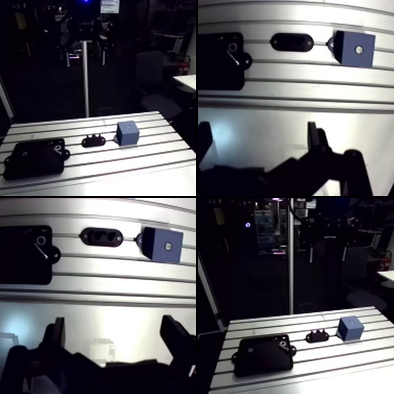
Query: Check which of the blue cube at (162, 244) and the slotted table at (93, 286) is farther from the camera.
Result: The slotted table
Query: How far is point (87, 330) beyond the black plate at (4, 263) as seen from the camera?
Result: Approx. 92 millimeters
Query: Checking: how far is point (73, 289) from my camera right now?
Result: Approx. 525 millimeters
Query: how about point (8, 302), is it farther than 200 millimeters from the camera
Result: Yes
